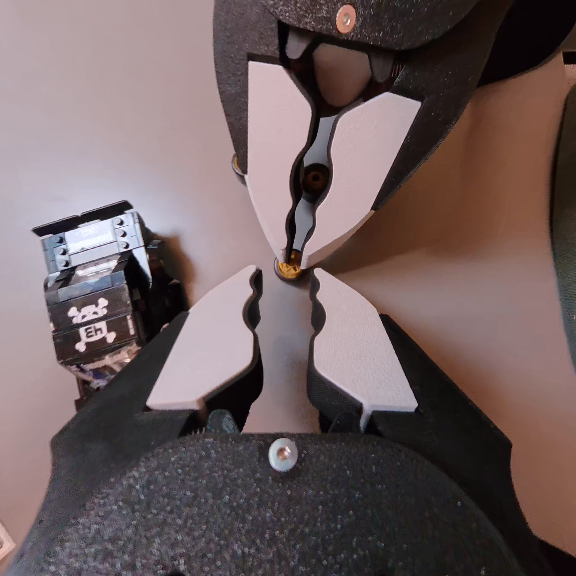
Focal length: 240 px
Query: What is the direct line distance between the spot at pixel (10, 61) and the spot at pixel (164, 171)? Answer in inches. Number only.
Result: 6.4
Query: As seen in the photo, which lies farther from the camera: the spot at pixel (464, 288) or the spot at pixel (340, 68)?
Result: spot at pixel (464, 288)
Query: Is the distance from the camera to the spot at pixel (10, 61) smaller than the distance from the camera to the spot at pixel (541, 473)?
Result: No.
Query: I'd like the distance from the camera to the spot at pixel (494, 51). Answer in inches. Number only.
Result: 6.6
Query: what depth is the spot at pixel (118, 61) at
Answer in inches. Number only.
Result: 7.6
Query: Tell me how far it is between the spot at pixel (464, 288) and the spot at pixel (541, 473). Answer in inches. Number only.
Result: 5.1
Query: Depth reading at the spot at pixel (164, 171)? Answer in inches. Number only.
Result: 7.3
